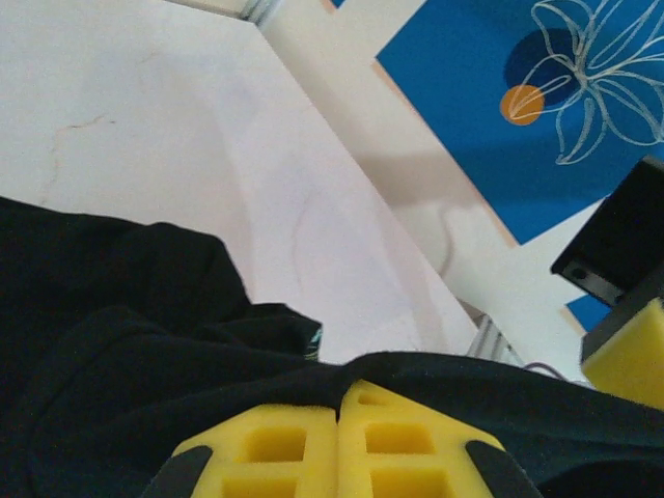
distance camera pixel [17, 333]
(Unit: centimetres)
24.9 cm
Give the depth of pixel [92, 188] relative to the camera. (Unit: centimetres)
36.4 cm
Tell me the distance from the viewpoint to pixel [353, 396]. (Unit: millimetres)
81 mm
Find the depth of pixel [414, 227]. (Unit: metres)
0.777 m
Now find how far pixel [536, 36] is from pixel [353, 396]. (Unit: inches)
27.0 in
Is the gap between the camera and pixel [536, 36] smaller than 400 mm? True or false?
false
